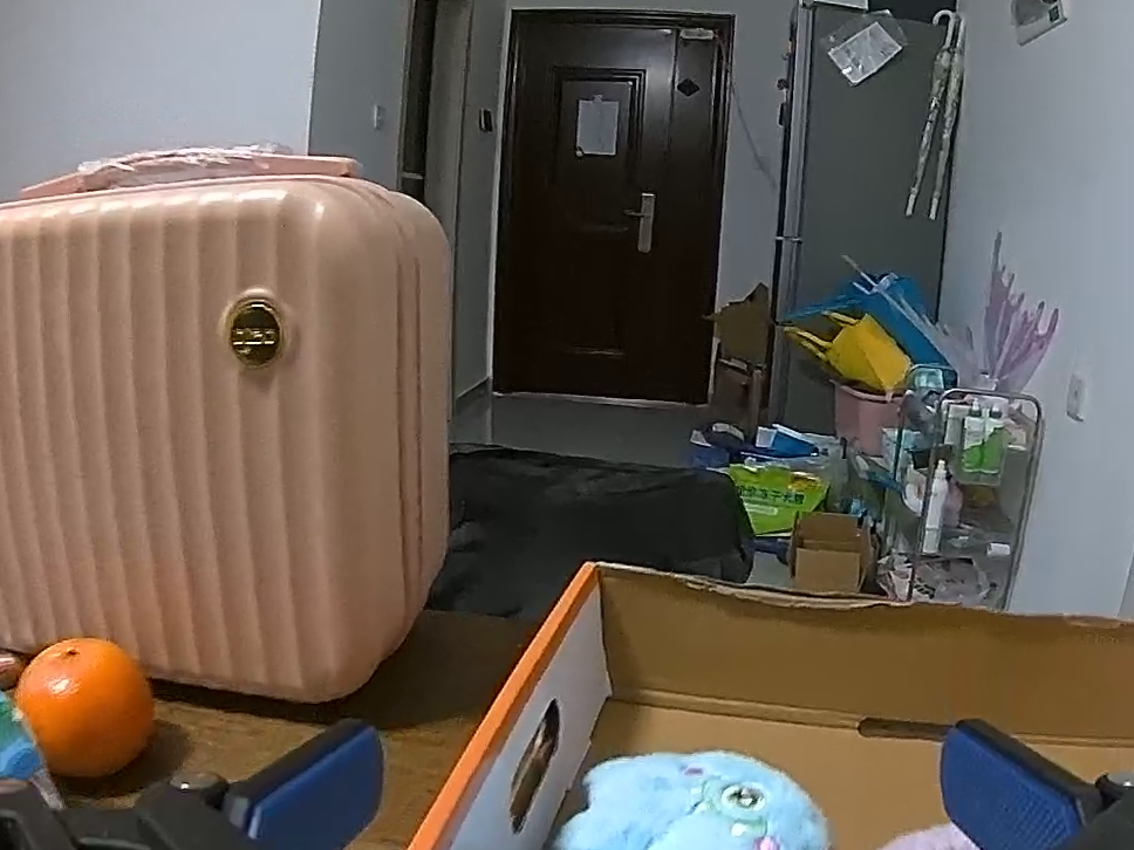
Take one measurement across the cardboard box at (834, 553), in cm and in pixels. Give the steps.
Actual size: about 19.3 cm
Edges: (788, 553), (871, 553)
Size in the image = 871 - 788 = 83 px
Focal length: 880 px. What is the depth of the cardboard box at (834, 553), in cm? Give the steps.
Distance from the camera = focal length * actual size / size in the image = 880 * 19.3 / 83 = 204.6 cm
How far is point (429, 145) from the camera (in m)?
3.617
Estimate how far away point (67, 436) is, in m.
0.322
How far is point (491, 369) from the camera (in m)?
4.716
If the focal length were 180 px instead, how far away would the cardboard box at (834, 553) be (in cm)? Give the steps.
Distance from the camera = focal length * actual size / size in the image = 180 * 19.3 / 83 = 41.9 cm
